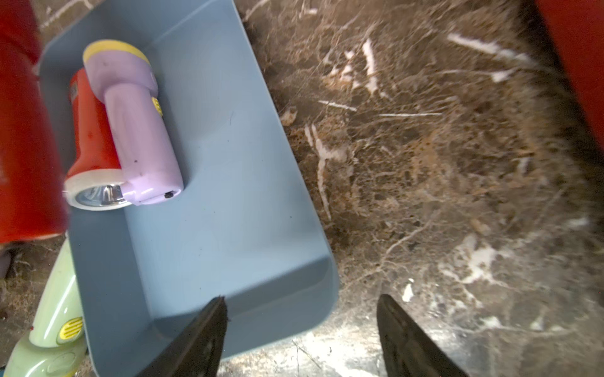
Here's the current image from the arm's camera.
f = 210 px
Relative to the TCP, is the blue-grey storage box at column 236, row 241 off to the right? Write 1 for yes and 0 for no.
0

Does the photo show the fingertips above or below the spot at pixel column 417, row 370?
above

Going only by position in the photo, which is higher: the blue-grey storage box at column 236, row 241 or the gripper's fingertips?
the blue-grey storage box at column 236, row 241

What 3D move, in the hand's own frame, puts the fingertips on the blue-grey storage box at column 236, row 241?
left: 5.4 cm / down: 2.6 cm / forward: 7.3 cm

